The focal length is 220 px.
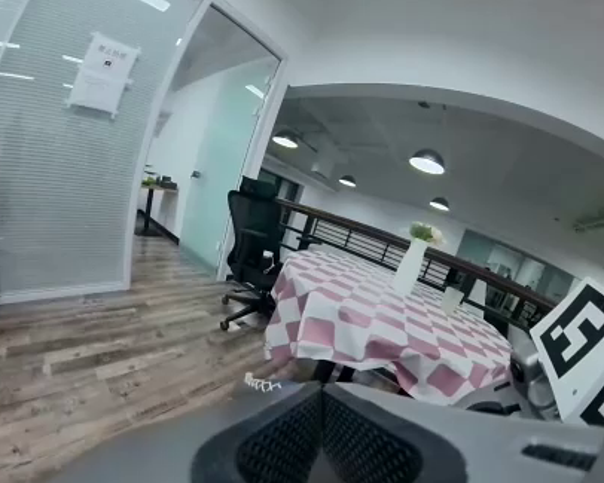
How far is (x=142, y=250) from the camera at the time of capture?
240.9cm

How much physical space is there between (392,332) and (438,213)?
19.330 feet

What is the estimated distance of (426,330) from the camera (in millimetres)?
521

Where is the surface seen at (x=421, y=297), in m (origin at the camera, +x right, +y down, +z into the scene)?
(0.530, 0.241, 0.890)

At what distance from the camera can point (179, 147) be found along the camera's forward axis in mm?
3133

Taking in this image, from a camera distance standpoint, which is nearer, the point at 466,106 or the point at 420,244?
the point at 420,244

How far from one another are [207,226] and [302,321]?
2.13m

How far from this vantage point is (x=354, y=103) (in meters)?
4.08

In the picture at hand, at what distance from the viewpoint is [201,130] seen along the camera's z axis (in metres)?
2.79

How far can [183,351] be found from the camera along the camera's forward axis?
44.75 inches

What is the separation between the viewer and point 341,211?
21.486 feet

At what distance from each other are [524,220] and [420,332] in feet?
19.69

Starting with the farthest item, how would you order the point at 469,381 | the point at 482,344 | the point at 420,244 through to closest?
the point at 420,244 > the point at 482,344 > the point at 469,381

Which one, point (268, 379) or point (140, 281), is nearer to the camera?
point (268, 379)

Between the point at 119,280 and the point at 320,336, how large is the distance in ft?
5.76

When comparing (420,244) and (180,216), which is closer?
(420,244)

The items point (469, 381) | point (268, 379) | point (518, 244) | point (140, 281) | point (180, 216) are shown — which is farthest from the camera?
point (518, 244)

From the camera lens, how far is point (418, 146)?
4.50 metres

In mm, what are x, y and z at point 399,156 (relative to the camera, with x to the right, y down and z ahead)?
(2401, -2196, 5292)

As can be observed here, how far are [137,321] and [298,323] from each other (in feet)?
4.12

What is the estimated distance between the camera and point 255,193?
1860 millimetres

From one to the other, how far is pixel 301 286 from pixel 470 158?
16.735 feet

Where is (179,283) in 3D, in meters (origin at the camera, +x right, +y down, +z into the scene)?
(-1.149, 0.361, 1.951)
